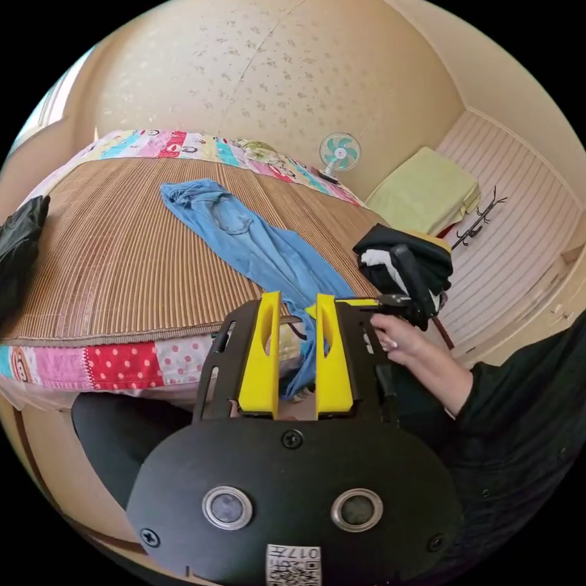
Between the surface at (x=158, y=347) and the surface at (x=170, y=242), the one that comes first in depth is the surface at (x=158, y=347).
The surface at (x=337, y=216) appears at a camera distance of 824 mm.
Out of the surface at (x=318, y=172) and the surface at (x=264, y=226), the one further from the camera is the surface at (x=318, y=172).
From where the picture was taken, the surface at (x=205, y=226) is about 365 mm away.
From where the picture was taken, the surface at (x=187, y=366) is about 214 mm away.
